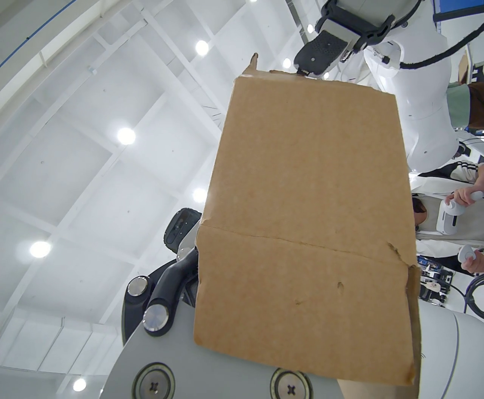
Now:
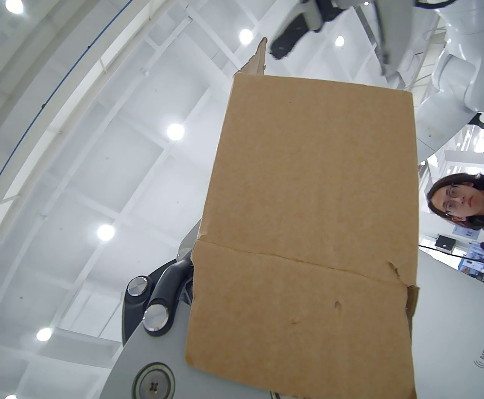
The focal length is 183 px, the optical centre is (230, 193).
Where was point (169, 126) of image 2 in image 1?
[119, 130]
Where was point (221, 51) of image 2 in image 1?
[179, 57]
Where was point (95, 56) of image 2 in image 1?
[35, 49]
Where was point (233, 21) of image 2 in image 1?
[192, 29]
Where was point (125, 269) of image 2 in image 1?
[64, 291]
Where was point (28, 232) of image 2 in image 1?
out of view
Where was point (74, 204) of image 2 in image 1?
[0, 218]
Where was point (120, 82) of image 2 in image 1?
[61, 79]
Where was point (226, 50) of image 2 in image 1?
[184, 57]
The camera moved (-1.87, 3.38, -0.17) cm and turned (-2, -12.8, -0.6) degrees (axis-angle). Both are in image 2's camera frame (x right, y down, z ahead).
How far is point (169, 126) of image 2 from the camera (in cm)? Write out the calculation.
In image 1: (119, 130)
Lens distortion: small
Corrected for the turn = (119, 130) rotated by (2, 12.8, 0.6) degrees = (169, 129)
Parallax in y = 129 - 126 = 3 px, too small to triangulate
Depth by eye ~ 339.5 cm
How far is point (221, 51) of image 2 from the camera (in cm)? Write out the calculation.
In image 1: (179, 57)
Lens distortion: too large to triangulate
Depth by eye ~ 325.3 cm
